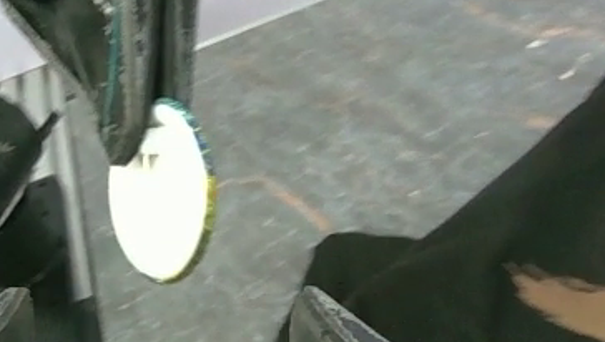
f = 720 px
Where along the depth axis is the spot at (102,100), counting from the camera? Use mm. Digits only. 169
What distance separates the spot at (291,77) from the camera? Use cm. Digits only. 64.4
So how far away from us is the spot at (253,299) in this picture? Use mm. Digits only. 462
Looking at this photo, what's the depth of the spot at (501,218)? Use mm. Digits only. 438
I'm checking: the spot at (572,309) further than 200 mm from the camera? yes
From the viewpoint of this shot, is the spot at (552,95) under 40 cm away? no
